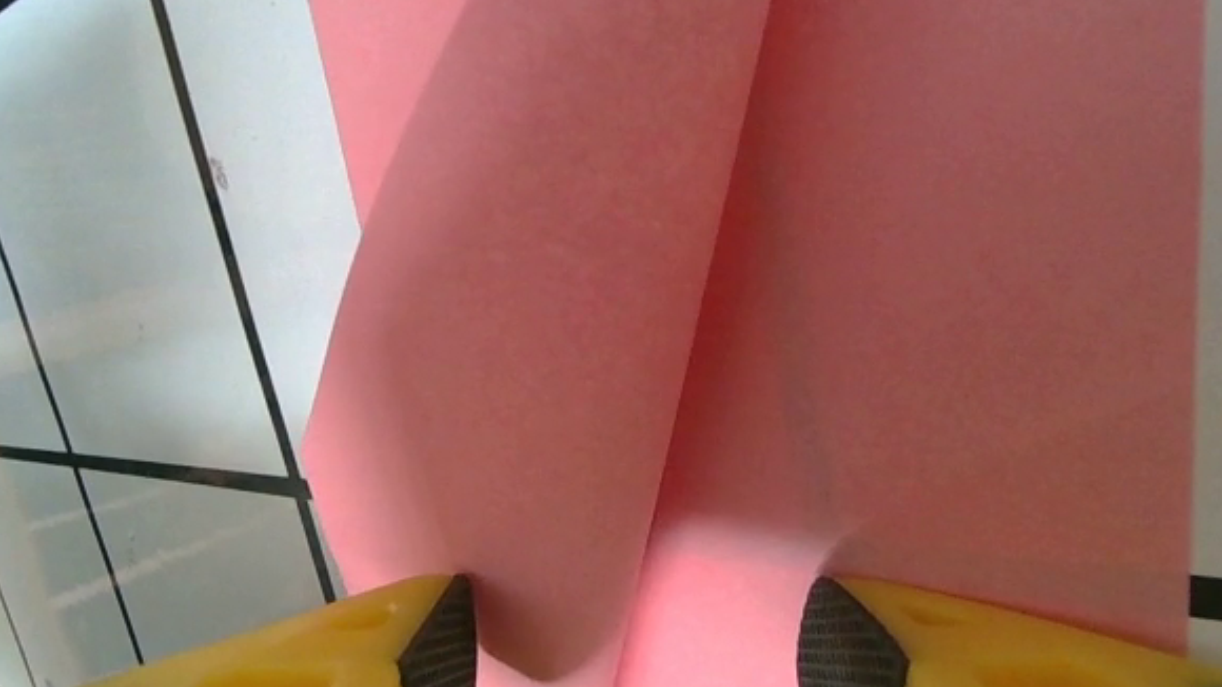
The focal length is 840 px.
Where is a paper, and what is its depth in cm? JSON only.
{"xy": [936, 397], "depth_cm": 7.8}
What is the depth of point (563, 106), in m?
0.08
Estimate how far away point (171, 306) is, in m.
0.16
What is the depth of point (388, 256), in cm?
9.0
